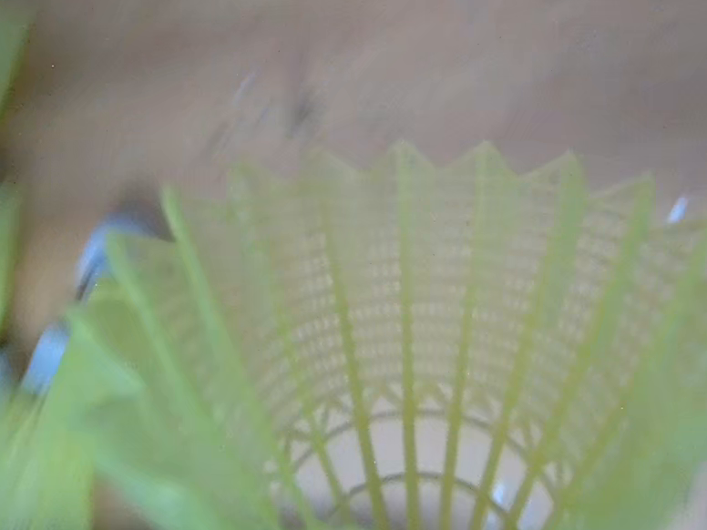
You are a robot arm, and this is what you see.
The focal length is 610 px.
Prompt: Please verify whether the lens is less than 6 in from the spot at pixel (256, 165). True or false?
Response: False

Prompt: Please tell me the depth of the spot at pixel (12, 319) as seen from the camera. Use inches. Just the number.
Response: 10.3

Prompt: Estimate the camera's range to the spot at pixel (15, 10). Use inches. Just the number.
Response: 10.5

Prompt: What's the as-the-crow-flies distance from the spot at pixel (292, 89) to the spot at pixel (12, 319)? Use inches. Just the number.
Response: 5.8

